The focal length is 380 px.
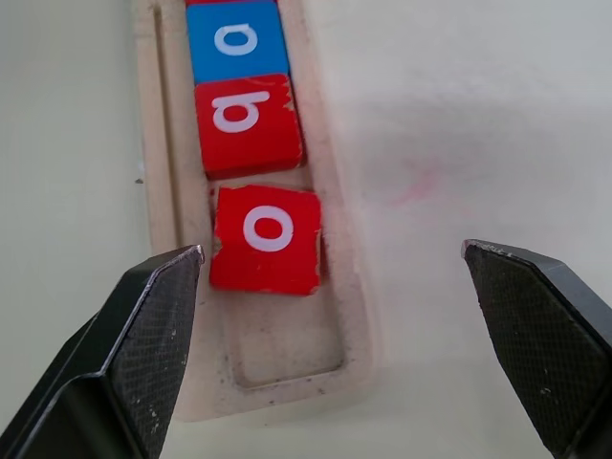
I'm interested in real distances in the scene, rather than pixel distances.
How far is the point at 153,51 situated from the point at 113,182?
0.046 m

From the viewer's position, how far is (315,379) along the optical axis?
99 mm

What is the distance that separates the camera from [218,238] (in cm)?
10.3

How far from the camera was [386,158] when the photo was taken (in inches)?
4.67

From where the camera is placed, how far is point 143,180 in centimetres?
11.4

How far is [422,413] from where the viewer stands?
9.7cm

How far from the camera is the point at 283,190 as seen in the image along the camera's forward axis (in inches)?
4.25

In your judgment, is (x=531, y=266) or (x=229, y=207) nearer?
(x=531, y=266)

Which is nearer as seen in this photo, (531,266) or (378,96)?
(531,266)

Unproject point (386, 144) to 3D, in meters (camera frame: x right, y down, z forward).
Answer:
(0.027, -0.027, 0.120)

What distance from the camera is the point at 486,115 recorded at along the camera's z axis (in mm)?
126

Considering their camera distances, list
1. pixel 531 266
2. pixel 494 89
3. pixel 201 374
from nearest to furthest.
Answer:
pixel 531 266
pixel 201 374
pixel 494 89

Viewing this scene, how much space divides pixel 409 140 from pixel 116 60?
0.101 metres

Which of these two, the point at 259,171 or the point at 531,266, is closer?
the point at 531,266

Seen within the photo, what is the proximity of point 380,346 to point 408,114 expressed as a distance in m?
0.074

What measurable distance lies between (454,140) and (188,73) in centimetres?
8.9

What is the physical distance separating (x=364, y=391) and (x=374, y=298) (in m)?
0.024

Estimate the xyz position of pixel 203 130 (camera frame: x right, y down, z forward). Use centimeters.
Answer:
(-2.9, -2.9, 11.2)

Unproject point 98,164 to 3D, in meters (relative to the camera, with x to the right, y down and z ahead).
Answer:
(-0.062, -0.020, 0.115)

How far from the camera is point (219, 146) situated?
111mm

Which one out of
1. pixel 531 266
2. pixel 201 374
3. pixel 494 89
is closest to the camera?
pixel 531 266

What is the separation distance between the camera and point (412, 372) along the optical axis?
0.327ft

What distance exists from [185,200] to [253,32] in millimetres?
61
